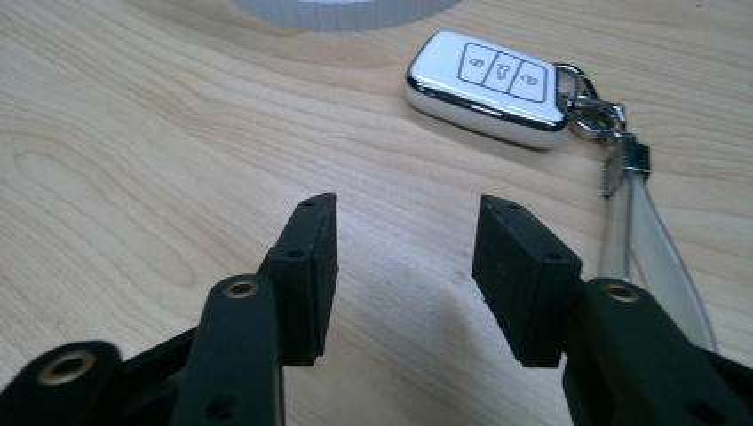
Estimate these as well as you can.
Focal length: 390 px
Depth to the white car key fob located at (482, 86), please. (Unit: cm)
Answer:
The white car key fob located at (482, 86) sits about 14.8 cm away.
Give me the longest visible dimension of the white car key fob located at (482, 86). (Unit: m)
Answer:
Probably 0.062 m.
